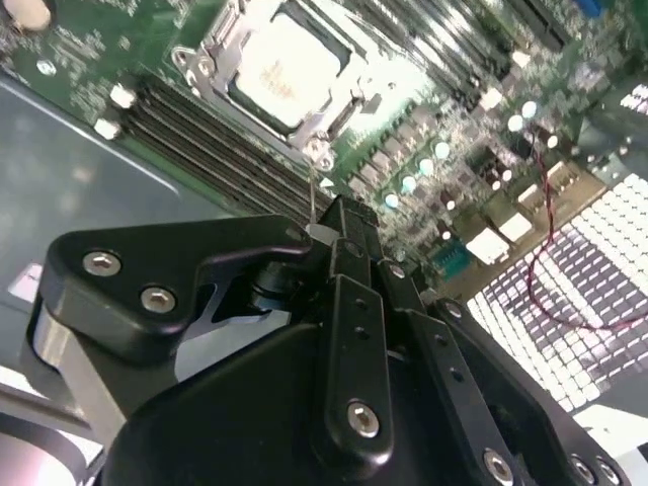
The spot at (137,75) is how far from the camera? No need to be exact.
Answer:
about 20 centimeters
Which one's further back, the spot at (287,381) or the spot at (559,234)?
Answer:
the spot at (559,234)
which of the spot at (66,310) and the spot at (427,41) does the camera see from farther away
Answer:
the spot at (427,41)
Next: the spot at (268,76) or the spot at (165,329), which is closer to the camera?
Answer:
the spot at (165,329)
